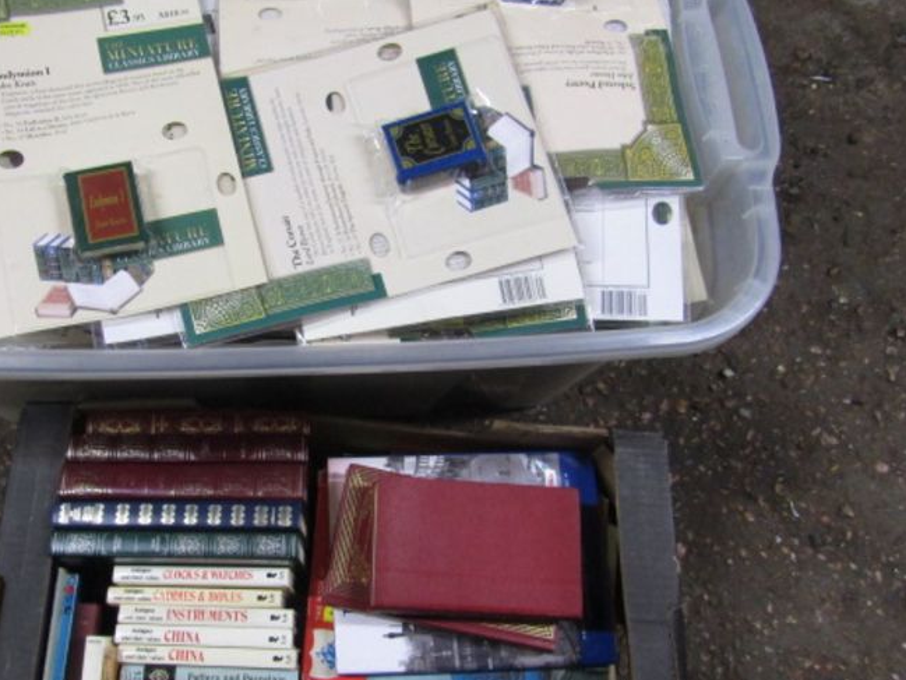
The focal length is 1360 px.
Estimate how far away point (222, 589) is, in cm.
112.5
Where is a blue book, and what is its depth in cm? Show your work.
Pixel: (180, 514)
Endpoints: (55, 514), (303, 514)
Span in pixels = 303 − 55 = 248 px
Actual span ≈ 20.6 cm
Depth = focal length × actual span / span in pixels = 1360 × 20.6 / 248 = 113.0 cm
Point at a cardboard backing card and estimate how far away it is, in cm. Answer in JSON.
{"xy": [80, 122], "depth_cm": 110.2}
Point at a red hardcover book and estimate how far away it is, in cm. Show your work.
Pixel: (457, 549)
Endpoints: (334, 541), (580, 555)
Span in pixels = √((580 − 334)² + (555 − 541)²) = 246 px
Actual span ≈ 20.0 cm
Depth = focal length × actual span / span in pixels = 1360 × 20.0 / 246 = 110.6 cm
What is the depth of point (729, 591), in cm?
141.6
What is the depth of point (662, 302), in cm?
110.6
